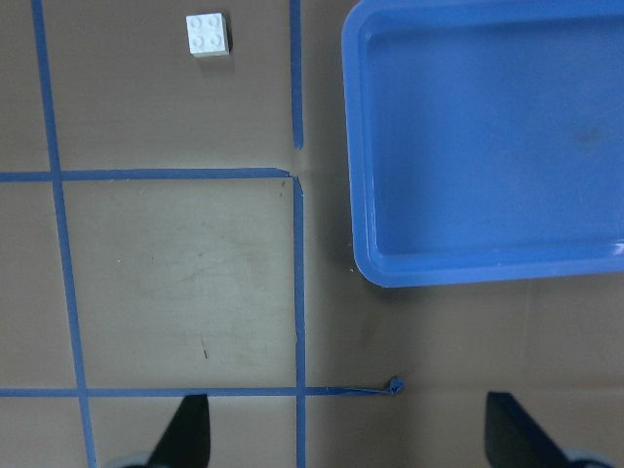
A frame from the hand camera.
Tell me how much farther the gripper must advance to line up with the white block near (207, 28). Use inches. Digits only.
11.0
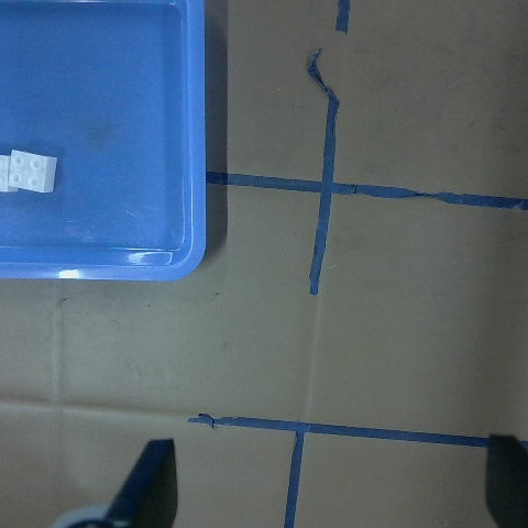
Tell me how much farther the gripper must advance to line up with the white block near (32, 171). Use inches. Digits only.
11.9
